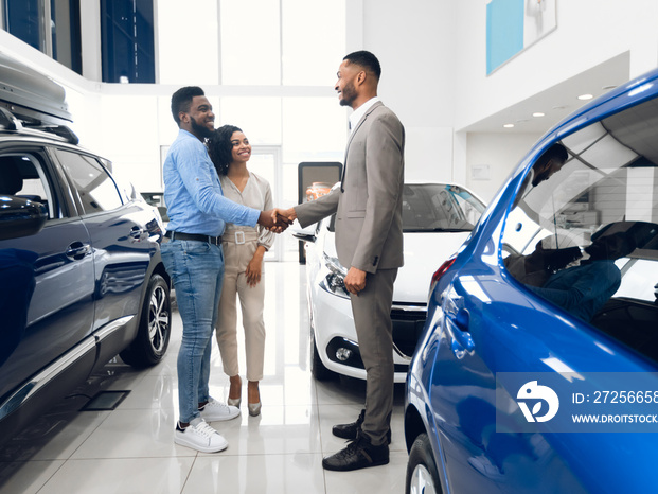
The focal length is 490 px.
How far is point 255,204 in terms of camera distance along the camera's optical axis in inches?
101

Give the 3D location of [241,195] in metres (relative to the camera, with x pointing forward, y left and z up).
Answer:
(2.54, 0.45, 0.26)

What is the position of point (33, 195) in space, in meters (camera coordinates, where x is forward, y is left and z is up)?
(2.13, 1.27, 0.22)

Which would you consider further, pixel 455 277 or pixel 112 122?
pixel 112 122

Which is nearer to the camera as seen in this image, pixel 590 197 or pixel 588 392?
pixel 588 392

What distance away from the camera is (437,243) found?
2964mm

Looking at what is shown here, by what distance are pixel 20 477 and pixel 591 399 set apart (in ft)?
7.40

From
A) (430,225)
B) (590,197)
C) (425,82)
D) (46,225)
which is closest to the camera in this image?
(590,197)

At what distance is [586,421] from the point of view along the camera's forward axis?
2.03 ft

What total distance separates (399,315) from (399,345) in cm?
15

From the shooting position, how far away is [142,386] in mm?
3053

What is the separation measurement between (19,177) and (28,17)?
7.68 metres

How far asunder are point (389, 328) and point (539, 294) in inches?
49.1

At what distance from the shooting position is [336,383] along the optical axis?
3115 mm

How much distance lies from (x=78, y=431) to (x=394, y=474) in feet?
5.11

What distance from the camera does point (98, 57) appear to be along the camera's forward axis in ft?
31.1

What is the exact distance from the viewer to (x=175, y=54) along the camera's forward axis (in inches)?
389

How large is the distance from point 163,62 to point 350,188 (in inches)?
363

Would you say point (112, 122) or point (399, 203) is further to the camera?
point (112, 122)

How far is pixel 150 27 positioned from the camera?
9972mm

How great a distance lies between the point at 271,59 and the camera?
9.98 metres

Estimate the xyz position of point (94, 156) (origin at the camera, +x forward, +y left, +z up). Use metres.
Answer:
(2.89, 1.37, 0.53)

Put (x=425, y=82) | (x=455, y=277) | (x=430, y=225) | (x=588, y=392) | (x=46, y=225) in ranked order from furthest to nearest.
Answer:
(x=425, y=82) → (x=430, y=225) → (x=46, y=225) → (x=455, y=277) → (x=588, y=392)
